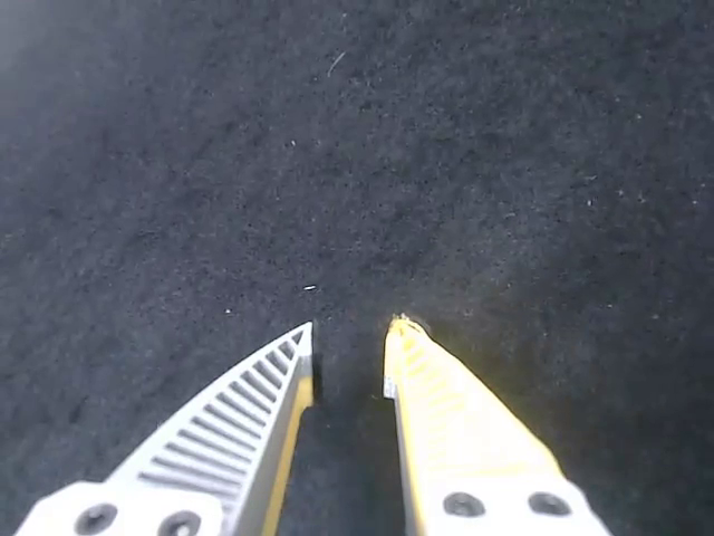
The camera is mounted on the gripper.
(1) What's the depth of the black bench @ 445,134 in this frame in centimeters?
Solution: 14.8cm.
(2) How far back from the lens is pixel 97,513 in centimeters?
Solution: 7.1cm.
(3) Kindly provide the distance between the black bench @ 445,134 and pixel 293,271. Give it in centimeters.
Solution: 5.9cm.
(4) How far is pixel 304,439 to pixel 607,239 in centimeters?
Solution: 9.7cm.
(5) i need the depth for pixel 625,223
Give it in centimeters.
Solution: 13.8cm.
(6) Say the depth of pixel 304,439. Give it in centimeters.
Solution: 13.3cm.
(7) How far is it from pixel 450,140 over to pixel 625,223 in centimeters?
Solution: 5.3cm.
